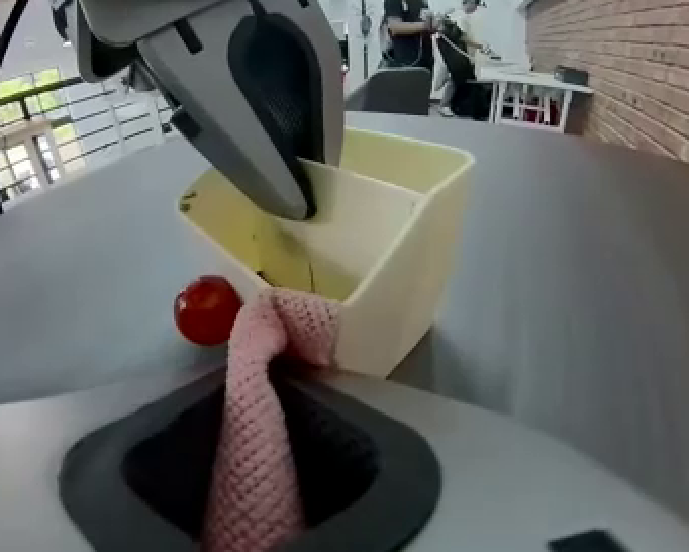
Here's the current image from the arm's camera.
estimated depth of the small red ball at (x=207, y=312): 11.4 cm.
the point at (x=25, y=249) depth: 23.2 cm.
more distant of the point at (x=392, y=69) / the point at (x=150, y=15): The point at (x=392, y=69).
